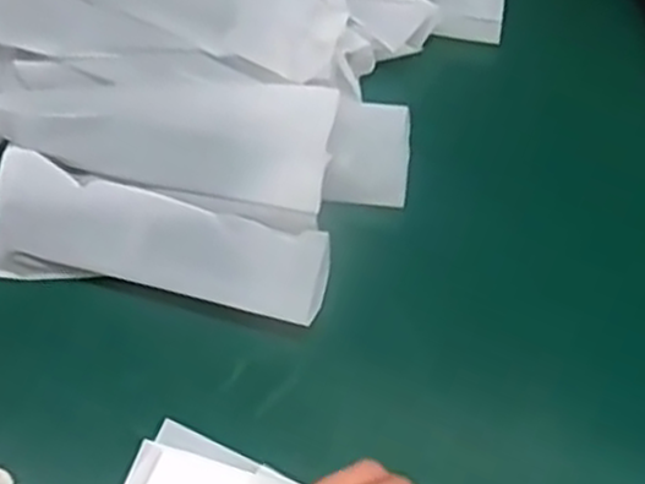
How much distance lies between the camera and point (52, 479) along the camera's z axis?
0.400m

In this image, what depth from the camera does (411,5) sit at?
1.499 ft

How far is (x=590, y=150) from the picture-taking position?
1.545 feet

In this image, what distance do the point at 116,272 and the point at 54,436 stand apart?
7.7cm

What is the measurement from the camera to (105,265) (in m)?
0.416

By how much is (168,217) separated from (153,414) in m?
0.088

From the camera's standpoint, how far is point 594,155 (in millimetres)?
470

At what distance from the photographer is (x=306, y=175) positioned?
16.62 inches

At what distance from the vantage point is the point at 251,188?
429 millimetres

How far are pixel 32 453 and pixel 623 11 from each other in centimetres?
37.3

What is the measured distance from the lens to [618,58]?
1.583 ft

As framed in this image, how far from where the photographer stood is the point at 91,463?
0.400 metres

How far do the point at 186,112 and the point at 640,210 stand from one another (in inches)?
9.08

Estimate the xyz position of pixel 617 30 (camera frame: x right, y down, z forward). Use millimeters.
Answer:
(161, -115, 488)

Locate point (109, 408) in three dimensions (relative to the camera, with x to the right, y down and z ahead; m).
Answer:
(-0.093, 0.074, 0.411)

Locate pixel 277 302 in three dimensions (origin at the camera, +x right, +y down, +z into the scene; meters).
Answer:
(-0.019, 0.027, 0.403)

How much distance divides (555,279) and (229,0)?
0.208 m

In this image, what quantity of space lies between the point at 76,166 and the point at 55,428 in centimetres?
11.9
